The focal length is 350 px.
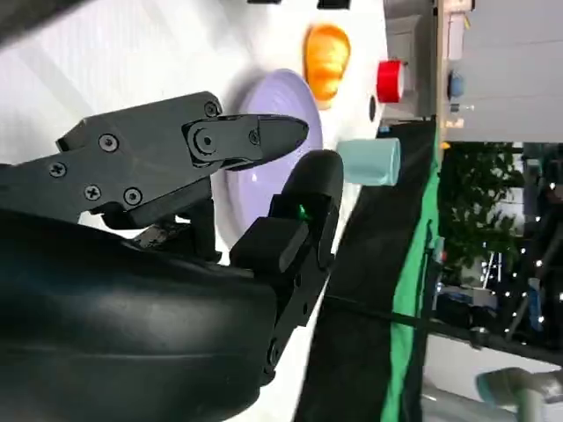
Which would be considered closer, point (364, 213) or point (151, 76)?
point (151, 76)

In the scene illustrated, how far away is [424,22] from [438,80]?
1.261ft

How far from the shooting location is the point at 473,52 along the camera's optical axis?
226.0 centimetres

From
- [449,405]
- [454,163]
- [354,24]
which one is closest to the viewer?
[354,24]

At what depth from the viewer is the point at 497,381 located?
4.201 ft

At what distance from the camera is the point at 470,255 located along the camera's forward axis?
4.416 metres

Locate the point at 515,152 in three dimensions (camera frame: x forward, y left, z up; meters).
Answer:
(4.168, -2.858, 0.755)

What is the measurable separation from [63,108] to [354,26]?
549mm

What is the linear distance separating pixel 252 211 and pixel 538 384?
4.656 ft

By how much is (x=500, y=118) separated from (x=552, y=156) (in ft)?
7.680

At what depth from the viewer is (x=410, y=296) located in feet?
3.241

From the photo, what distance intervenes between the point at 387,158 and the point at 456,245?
14.562 ft

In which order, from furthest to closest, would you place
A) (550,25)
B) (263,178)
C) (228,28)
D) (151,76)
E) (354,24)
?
(550,25)
(354,24)
(263,178)
(228,28)
(151,76)

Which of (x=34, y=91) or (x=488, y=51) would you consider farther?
(x=488, y=51)

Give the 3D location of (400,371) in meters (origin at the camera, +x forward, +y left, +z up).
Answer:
(0.895, -0.311, -0.412)

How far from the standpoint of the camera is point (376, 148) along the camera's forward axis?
546 millimetres

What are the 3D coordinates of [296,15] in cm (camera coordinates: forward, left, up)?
(40.5, -1.8, 23.6)

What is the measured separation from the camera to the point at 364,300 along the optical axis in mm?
927

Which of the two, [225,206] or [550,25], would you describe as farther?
[550,25]

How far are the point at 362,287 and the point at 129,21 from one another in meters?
0.864

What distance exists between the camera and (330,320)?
93.7cm

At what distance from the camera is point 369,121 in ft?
2.515

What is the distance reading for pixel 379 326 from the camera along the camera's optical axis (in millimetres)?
882
